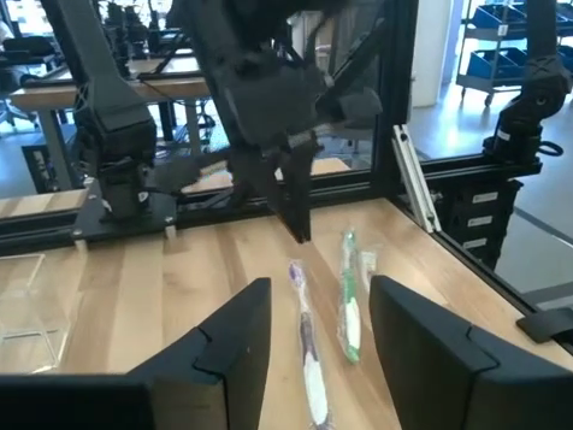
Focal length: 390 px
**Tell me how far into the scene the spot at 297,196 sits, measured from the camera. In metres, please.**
Depth: 0.308 metres.

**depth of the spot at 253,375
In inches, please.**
Looks like 3.0 inches.

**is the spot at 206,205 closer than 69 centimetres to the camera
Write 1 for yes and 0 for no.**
1

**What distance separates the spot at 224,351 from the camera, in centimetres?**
Maybe 6.4 centimetres.

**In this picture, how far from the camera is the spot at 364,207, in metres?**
0.557 metres from the camera.

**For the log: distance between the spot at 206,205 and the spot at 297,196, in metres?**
Approximately 0.246 metres.

